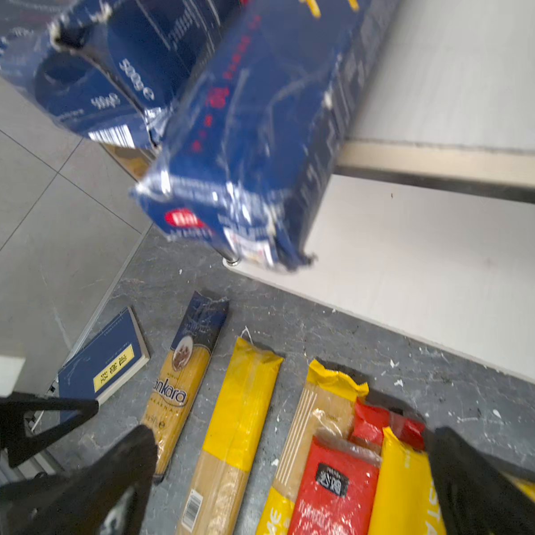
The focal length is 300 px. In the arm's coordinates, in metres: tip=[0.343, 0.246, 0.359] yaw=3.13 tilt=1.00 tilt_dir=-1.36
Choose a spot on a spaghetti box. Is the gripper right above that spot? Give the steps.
Spaghetti box: at (230, 188)
Spot straight below the gripper: (374, 439)
Gap right in the picture: about -0.006 m
Gap up in the picture: about 0.063 m
Picture right, in the arm's axes = (cos(yaw), sin(yaw)) = (cos(3.13), sin(3.13)) = (-1.000, 0.012)
Picture up, in the arm's axes = (-sin(yaw), cos(yaw)) = (-0.012, -1.000)
Move = gap right * picture right + gap up * picture up = -0.006 * (-1.000, 0.012) + 0.063 * (-0.012, -1.000) = (0.005, -0.063) m
Goal = tip + move = (0.343, 0.246) + (0.005, -0.063) = (0.348, 0.183) m
Distance to move = sqrt(0.005^2 + (-0.063)^2) = 0.063 m
Lined up (within 0.02 m)? 0.063 >= 0.02, so no
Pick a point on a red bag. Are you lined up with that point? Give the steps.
Red bag: at (334, 502)
Spot straight below the gripper: (374, 439)
Gap right in the picture: about -0.048 m
Gap up in the picture: about -0.058 m
Picture right, in the arm's axes = (cos(yaw), sin(yaw)) = (cos(3.13), sin(3.13)) = (-1.000, 0.012)
Picture up, in the arm's axes = (-sin(yaw), cos(yaw)) = (-0.012, -1.000)
Move = gap right * picture right + gap up * picture up = -0.048 * (-1.000, 0.012) + (-0.058) * (-0.012, -1.000) = (0.049, 0.057) m
Goal = tip + move = (0.343, 0.246) + (0.049, 0.057) = (0.392, 0.303) m
Distance to move = sqrt(0.049^2 + 0.057^2) = 0.075 m
Lined up (within 0.02 m)? 0.075 >= 0.02, so no
